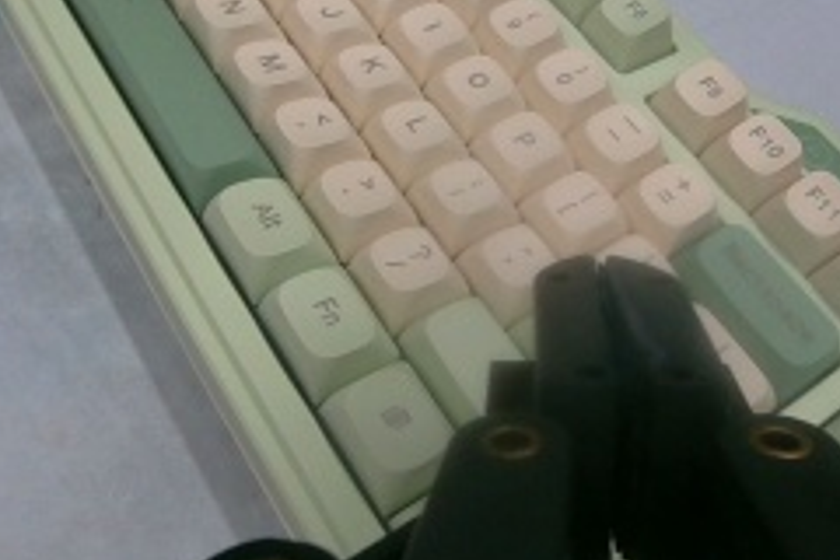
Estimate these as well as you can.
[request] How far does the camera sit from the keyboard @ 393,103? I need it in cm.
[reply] It's 17 centimeters away.
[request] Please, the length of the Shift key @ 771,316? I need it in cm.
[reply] Looks like 4 centimeters.
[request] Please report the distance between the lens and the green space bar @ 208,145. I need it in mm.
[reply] Roughly 149 millimeters.
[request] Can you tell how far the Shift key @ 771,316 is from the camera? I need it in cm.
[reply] Estimated at 15 centimeters.
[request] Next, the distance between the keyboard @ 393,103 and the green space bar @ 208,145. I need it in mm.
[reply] 39 millimeters or so.
